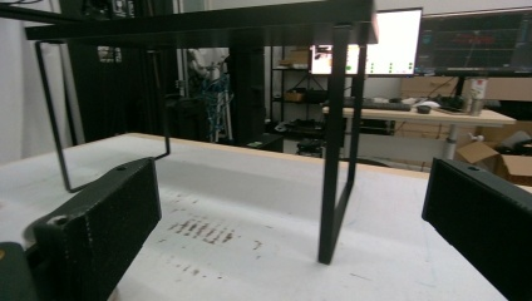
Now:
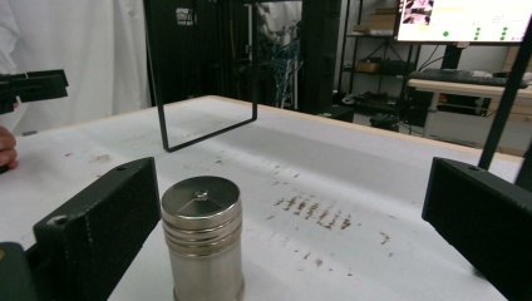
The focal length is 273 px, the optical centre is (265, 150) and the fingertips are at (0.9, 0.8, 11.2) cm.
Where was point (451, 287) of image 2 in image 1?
[297, 274]
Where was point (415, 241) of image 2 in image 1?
[282, 243]
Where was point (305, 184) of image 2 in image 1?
[201, 209]
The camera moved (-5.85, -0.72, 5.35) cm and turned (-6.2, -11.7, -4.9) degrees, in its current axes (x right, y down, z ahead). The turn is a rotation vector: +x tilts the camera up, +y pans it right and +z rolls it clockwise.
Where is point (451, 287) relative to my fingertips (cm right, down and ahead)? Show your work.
Match in image 1: (297, 274)
Lens distortion: small
Corrected for the turn = (297, 274) rotated by (6.2, 11.7, 4.9) degrees = (343, 249)
Parallax in x = 343 - 451 = -108 px
Pixels from centre = 343 - 265 = 78 px
Depth = (focal length * move right - pixels from centre * move ahead) / parallax = (273 * (-5.85) - 78 * 5.35) / (-108) = (-1597.05 - 417.3) / (-108) = -2014.35 / (-108) = 18.7 cm
Right of the camera ≈ 12.9 cm
Down from the camera ≈ 9.5 cm
Offset = (right, down, depth) - fingertips = (12.9, 9.5, 18.7) - (0.9, 0.8, 11.2) = (12.0, 8.7, 7.5) cm
Between the fingers? no
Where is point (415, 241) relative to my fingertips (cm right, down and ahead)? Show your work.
Match in image 1: (282, 243)
Lens distortion: small
Corrected for the turn = (282, 243) rotated by (6.2, 11.7, 4.9) degrees = (331, 217)
Parallax in x = 331 - 415 = -84 px
Pixels from centre = 331 - 265 = 66 px
Depth = (focal length * move right - pixels from centre * move ahead) / parallax = (273 * (-5.85) - 66 * 5.35) / (-84) = (-1597.05 - 353.1) / (-84) = -1950.15 / (-84) = 23.2 cm
Right of the camera ≈ 12.9 cm
Down from the camera ≈ 7.8 cm
Offset = (right, down, depth) - fingertips = (12.9, 7.8, 23.2) - (0.9, 0.8, 11.2) = (12.0, 7.0, 12.0) cm
Between the fingers? no
